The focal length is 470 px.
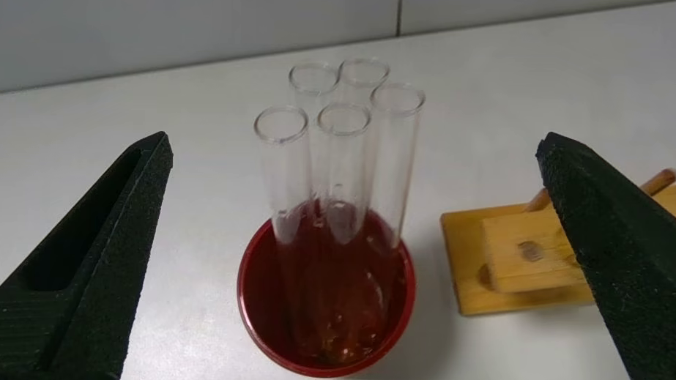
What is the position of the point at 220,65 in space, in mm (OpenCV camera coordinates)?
(-100, -107, 394)

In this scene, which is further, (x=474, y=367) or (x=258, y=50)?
(x=258, y=50)

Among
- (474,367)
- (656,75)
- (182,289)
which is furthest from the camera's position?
(656,75)

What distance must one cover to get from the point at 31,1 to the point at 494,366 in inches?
15.47

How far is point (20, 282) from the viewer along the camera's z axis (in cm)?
7.3

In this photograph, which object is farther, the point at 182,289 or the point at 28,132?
the point at 28,132

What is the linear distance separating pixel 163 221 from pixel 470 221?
0.22 metres

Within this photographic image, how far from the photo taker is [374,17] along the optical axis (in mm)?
369

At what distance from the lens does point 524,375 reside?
289 millimetres

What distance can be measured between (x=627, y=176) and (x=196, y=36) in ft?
1.09

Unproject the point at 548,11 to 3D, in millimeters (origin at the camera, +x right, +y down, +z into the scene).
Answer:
(172, -147, 385)

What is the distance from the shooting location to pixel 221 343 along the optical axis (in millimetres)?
306

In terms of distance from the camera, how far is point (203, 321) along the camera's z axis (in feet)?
1.03

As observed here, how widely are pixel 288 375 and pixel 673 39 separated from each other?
0.38m

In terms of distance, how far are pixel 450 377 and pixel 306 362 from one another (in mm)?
107

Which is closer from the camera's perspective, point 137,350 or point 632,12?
point 137,350

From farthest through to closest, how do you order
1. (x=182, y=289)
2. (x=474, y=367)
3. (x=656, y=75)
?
(x=656, y=75)
(x=182, y=289)
(x=474, y=367)

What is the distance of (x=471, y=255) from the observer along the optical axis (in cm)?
30.3

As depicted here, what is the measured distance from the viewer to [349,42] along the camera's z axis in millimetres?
392

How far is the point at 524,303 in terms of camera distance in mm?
292

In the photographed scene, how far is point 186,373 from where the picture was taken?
30.1 centimetres

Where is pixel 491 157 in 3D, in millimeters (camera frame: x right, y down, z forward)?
(109, -23, 341)

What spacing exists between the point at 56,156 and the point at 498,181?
0.34 meters
